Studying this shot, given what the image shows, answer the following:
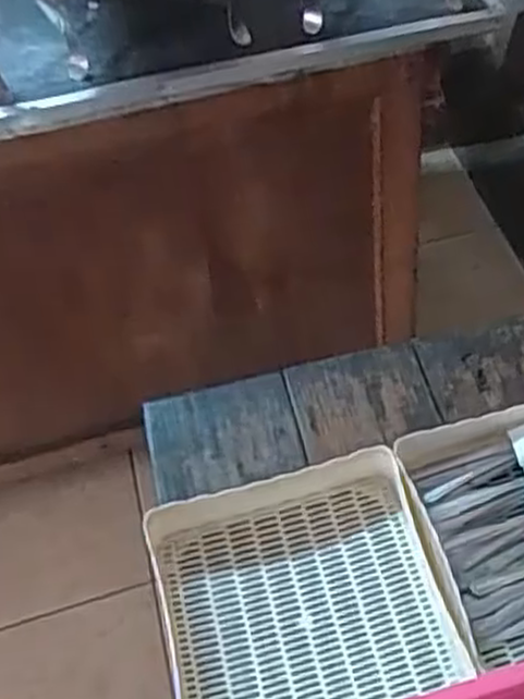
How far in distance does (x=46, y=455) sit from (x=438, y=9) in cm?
95.2

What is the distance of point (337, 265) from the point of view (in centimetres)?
130.5

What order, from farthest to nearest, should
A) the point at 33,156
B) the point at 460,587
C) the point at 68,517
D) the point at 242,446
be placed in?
the point at 68,517
the point at 33,156
the point at 242,446
the point at 460,587

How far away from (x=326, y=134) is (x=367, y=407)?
460mm

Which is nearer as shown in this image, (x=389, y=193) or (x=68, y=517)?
(x=389, y=193)

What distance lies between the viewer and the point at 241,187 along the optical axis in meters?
1.160

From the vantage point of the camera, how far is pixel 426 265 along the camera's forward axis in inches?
69.13

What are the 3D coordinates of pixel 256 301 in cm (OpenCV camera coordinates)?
(-0.4, -7.8, 134.9)

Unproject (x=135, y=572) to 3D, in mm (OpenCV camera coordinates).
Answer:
(-201, 368, 1459)

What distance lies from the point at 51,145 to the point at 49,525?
71.6cm

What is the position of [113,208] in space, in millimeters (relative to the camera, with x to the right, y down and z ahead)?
(-192, -190, 1168)

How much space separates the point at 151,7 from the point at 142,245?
32.0cm

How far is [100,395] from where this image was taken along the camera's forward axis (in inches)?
56.50

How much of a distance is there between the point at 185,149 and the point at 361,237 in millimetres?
324

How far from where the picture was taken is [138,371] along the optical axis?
1.416 metres

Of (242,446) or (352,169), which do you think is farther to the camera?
(352,169)

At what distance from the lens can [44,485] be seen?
1.507 m

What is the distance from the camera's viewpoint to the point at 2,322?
1311mm

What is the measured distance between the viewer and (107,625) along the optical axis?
144.9cm

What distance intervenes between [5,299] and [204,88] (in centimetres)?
46.9

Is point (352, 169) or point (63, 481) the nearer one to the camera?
point (352, 169)

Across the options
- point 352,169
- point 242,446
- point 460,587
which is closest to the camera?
point 460,587

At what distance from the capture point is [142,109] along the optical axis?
1.011 m
